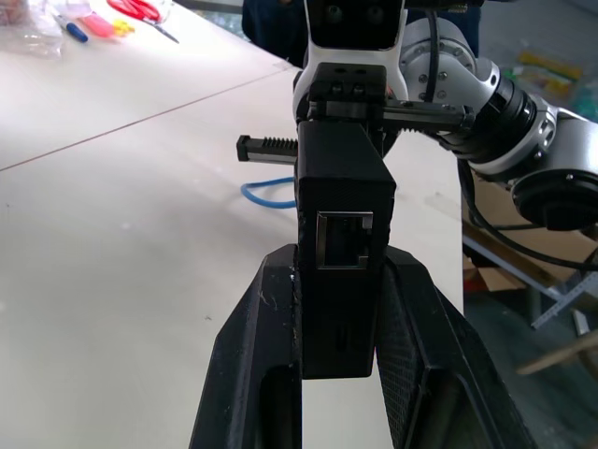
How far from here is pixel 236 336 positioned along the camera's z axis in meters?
0.066

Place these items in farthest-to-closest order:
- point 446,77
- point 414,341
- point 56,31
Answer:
1. point 56,31
2. point 446,77
3. point 414,341

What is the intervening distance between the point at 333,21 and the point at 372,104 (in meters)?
0.041

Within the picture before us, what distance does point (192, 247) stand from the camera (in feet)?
0.948

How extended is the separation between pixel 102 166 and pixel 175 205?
7.4 centimetres

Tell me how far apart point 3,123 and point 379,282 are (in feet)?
1.219

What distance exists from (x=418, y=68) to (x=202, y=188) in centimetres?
21.1

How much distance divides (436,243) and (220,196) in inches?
9.31

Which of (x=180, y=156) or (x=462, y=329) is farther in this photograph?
(x=180, y=156)

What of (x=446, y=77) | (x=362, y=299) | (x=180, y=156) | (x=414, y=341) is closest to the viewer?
(x=414, y=341)

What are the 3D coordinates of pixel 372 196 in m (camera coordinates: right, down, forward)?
(0.015, -0.006, 0.078)

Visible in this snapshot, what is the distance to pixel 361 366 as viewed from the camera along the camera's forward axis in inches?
3.68

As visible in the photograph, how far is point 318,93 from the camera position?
15.3 cm

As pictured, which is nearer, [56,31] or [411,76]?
[411,76]

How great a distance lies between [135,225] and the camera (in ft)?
0.934

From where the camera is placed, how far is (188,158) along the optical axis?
37.6 cm

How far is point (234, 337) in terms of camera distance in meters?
0.066

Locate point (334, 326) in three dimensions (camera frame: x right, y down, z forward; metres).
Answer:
(0.008, 0.024, 0.088)

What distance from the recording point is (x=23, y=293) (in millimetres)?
215

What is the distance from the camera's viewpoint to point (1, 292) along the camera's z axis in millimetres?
210

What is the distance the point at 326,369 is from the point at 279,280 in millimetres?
32

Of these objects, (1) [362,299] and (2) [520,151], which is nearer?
(1) [362,299]

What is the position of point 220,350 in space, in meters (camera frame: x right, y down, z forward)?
(-0.014, 0.021, 0.064)
